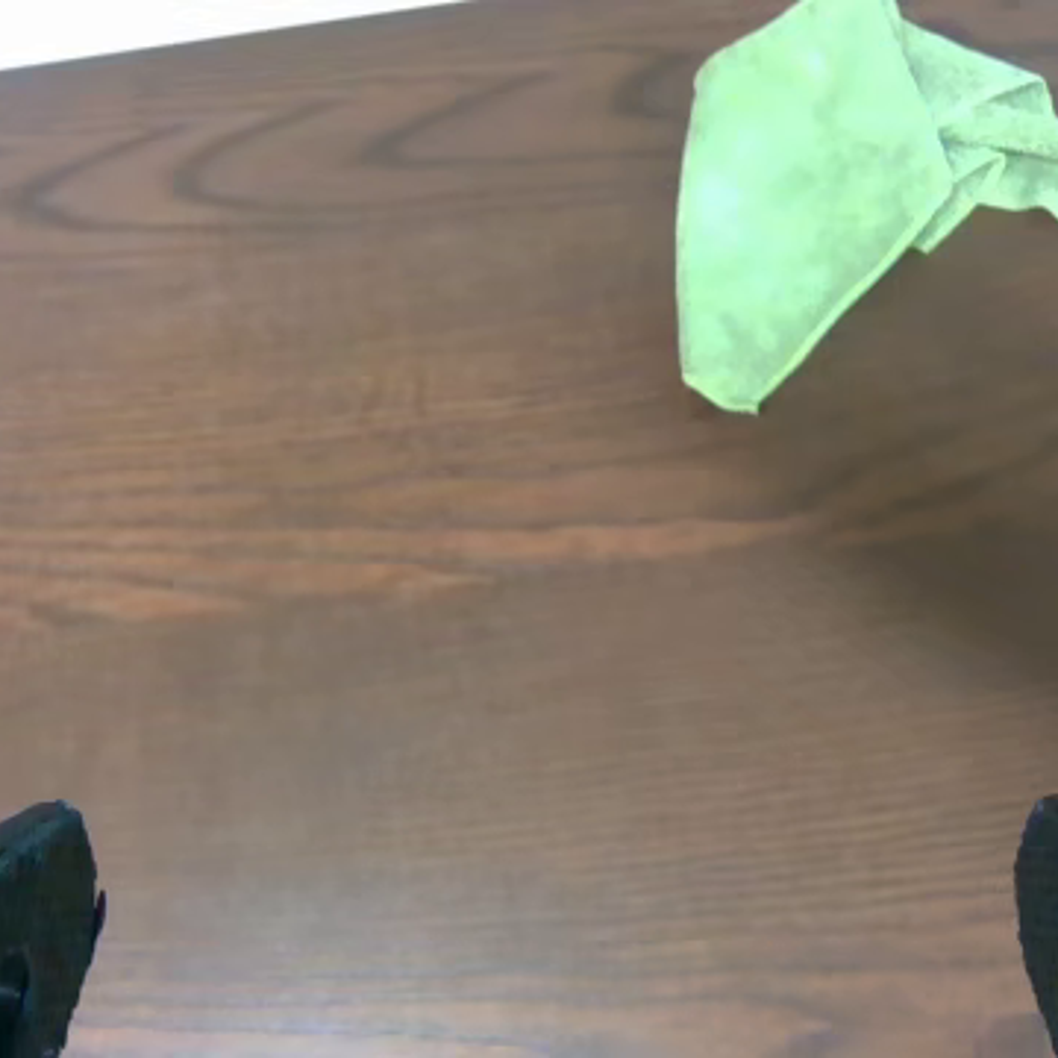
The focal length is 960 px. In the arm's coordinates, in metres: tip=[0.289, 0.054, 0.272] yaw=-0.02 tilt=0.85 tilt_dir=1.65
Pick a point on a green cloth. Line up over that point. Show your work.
Green cloth: pixel (865, 130)
Spot straight below the gripper: (625, 926)
Offset right in the picture ≈ 0.118 m
Offset up in the picture ≈ 0.328 m
Picture right, in the arm's axes = (cos(yaw), sin(yaw)) = (cos(-0.02), sin(-0.02)) = (1.000, -0.020)
Picture up, in the arm's axes = (-sin(yaw), cos(yaw)) = (0.020, 1.000)
Move = offset right × picture right + offset up × picture up = 0.118 × (1.000, -0.020) + 0.328 × (0.020, 1.000) = (0.125, 0.326) m
Goal = tip + move = (0.289, 0.054) + (0.125, 0.326) = (0.414, 0.380) m
Length of the move = √(0.125² + 0.326²) = 0.349 m
Lined up before the move (within 0.02 m)? 0.349 ≥ 0.02, so no
